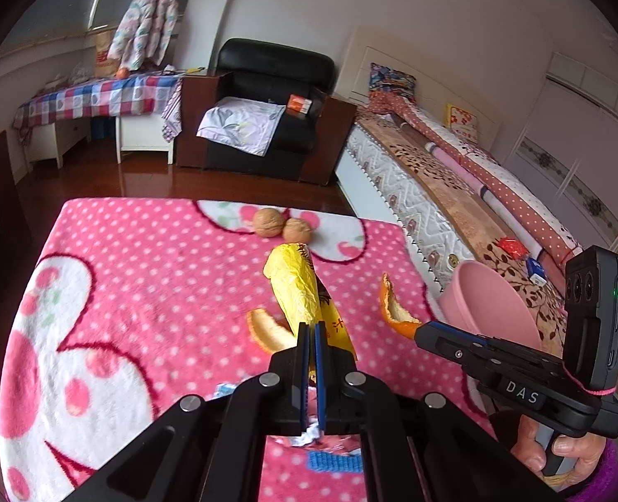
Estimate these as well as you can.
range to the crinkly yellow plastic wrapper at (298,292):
6 in
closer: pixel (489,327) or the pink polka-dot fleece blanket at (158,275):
the pink polka-dot fleece blanket at (158,275)
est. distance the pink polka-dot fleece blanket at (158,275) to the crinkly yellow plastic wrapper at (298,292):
7 in
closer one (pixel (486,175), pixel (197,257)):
pixel (197,257)
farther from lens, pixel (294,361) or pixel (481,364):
pixel (481,364)
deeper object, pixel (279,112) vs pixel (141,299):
pixel (279,112)
